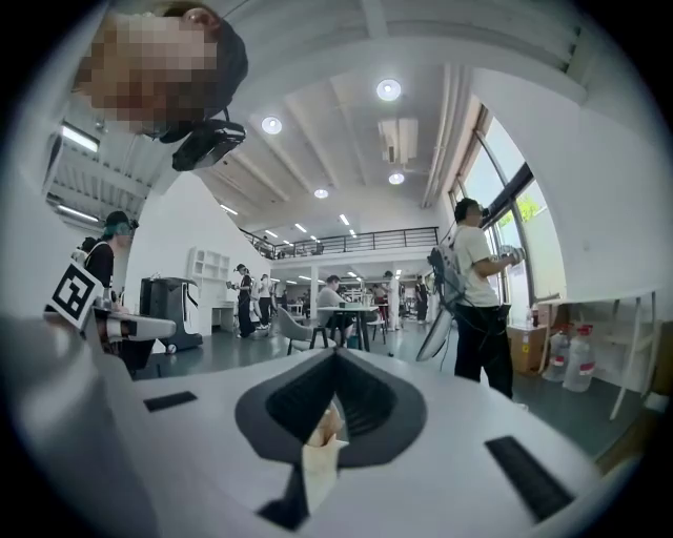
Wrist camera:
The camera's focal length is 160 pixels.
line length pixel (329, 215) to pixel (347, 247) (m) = 1.917
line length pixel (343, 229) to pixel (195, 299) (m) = 7.318
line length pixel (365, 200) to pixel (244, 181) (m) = 5.841
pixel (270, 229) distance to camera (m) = 8.285
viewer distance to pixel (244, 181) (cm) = 625.4
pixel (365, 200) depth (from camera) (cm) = 692.6
